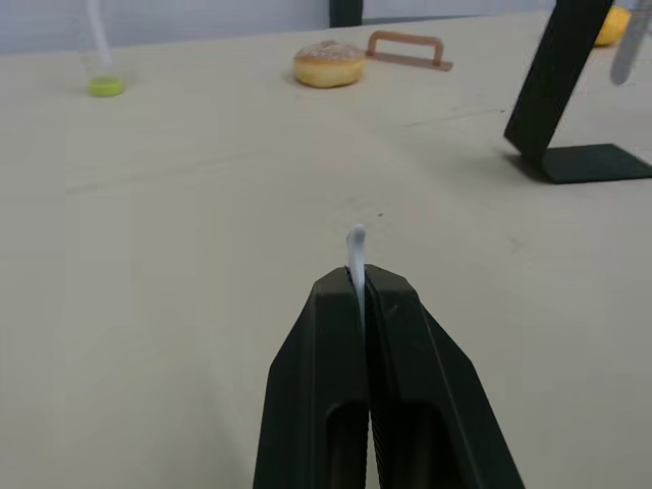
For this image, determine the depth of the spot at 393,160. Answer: Around 12.4 inches.
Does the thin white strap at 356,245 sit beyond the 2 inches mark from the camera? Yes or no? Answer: Yes
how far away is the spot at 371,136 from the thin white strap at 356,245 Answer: I'd say 10.9 inches.
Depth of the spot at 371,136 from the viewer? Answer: It's roughly 13.8 inches from the lens.
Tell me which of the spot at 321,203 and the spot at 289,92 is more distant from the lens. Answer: The spot at 289,92 sits farther back.
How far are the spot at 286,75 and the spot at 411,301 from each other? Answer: Estimated: 18.0 inches.
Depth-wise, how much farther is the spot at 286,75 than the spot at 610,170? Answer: 6.8 inches farther.
